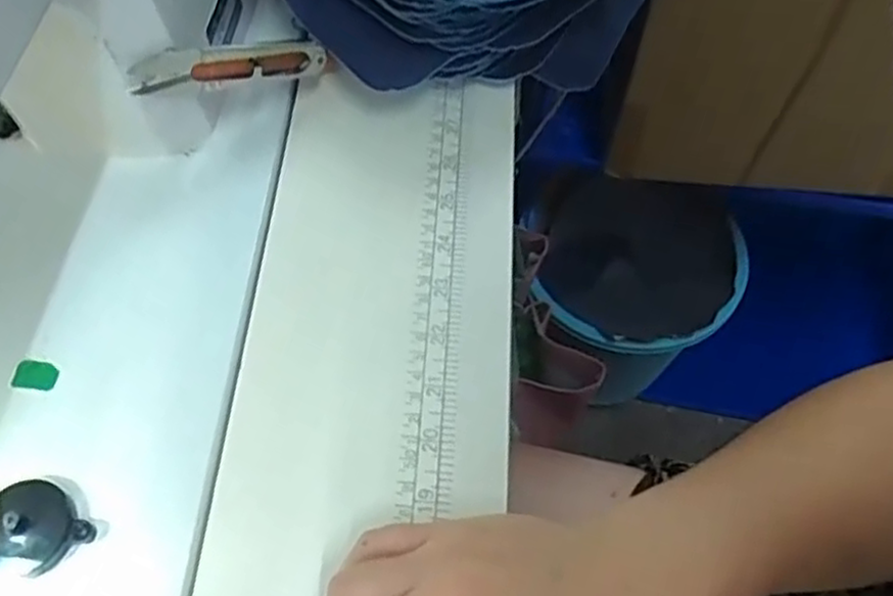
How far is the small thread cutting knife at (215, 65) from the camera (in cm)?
38.0
